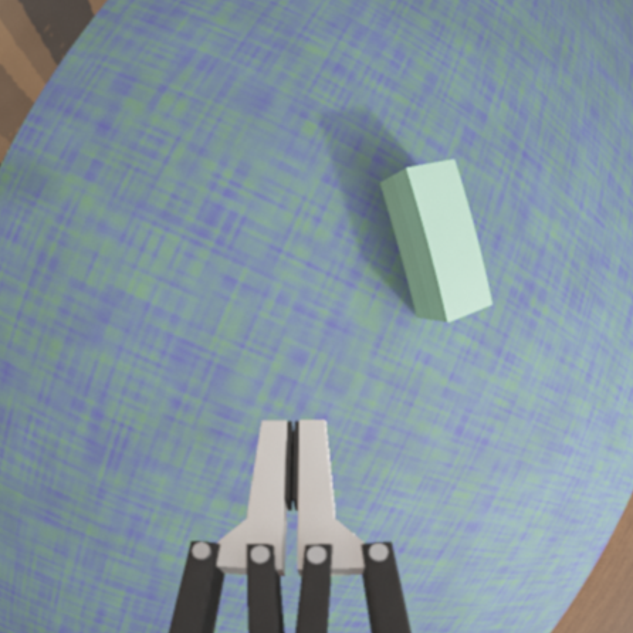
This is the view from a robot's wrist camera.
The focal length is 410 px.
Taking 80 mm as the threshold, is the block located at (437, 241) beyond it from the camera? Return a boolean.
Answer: True
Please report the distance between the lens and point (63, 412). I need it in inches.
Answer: That's 7.3 in.
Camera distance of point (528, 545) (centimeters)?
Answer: 28.5 cm or so.
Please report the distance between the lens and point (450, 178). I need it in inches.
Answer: Roughly 7.8 in.
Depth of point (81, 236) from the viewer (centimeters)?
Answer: Somewhere near 18.3 cm.
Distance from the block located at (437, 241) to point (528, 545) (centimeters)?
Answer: ~28.3 cm
